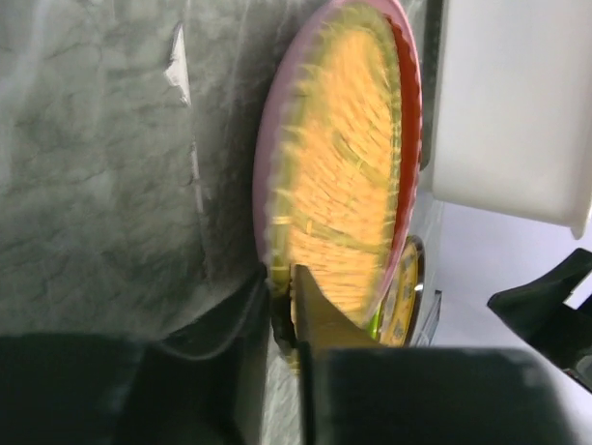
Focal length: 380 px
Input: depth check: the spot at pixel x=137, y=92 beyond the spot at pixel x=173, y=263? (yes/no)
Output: no
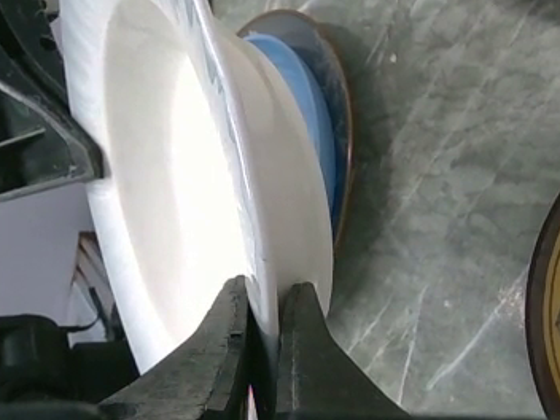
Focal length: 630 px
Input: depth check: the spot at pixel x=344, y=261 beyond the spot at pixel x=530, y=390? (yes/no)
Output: yes
